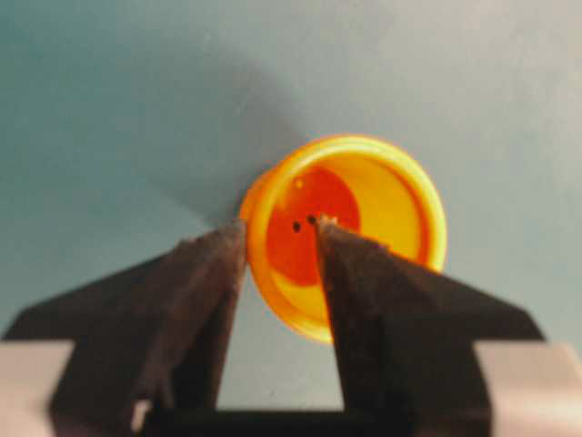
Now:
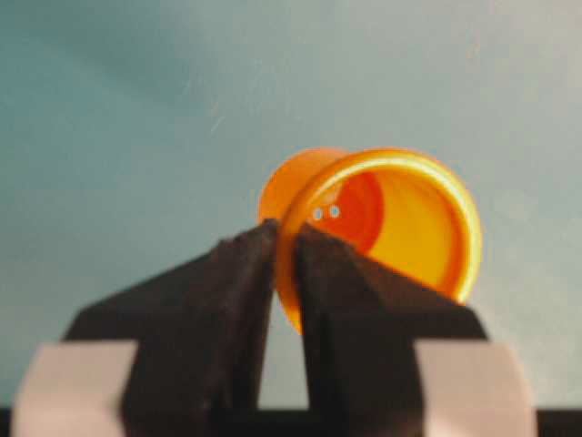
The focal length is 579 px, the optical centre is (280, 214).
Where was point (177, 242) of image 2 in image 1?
hidden
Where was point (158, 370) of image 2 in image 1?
on the gripper
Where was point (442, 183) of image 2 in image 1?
moved
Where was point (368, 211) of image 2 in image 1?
moved
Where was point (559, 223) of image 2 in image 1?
out of view
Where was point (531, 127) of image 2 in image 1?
out of view
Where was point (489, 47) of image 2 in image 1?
out of view
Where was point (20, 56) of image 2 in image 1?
out of view
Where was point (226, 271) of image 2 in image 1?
on the gripper
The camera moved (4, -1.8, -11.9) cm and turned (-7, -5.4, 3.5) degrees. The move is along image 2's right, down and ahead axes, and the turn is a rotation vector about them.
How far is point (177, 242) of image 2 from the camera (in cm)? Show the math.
Match in image 1: hidden, so can't triangulate
Estimated depth: about 34.3 cm
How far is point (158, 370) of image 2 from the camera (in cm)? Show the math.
Match in image 1: it moves with the camera, so can't triangulate
Estimated depth: about 7.0 cm
